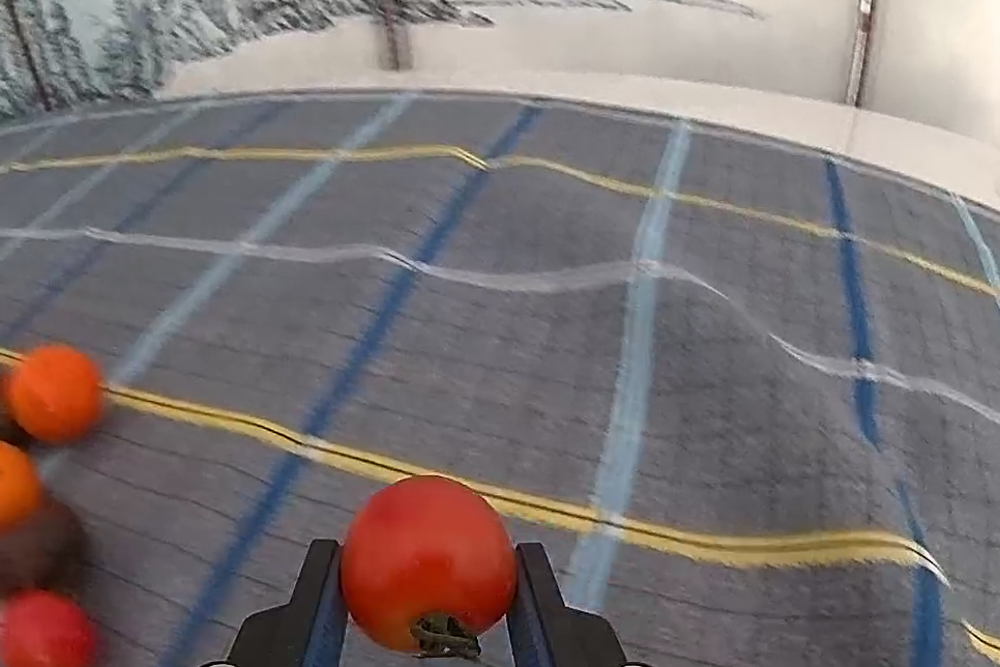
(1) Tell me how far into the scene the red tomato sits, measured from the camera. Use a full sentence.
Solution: By my estimate, the red tomato is 102 millimeters from the camera.
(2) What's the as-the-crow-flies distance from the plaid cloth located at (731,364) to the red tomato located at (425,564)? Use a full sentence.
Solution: The Euclidean distance from the plaid cloth to the red tomato measures 149 millimeters.
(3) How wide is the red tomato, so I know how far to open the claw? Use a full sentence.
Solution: Edge to edge, the red tomato spans 31 millimeters.
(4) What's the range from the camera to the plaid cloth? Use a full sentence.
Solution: Looking through the camera, the plaid cloth is about 201 millimeters away.
